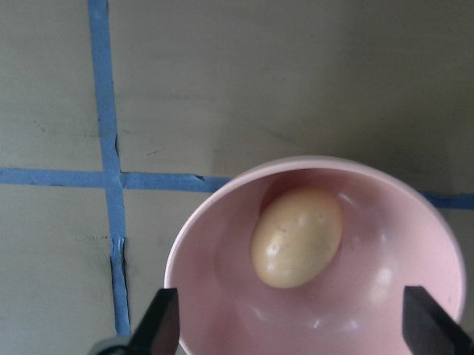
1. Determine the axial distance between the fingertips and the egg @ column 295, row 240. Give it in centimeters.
2.5 cm
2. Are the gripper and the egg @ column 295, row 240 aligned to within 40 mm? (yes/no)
yes
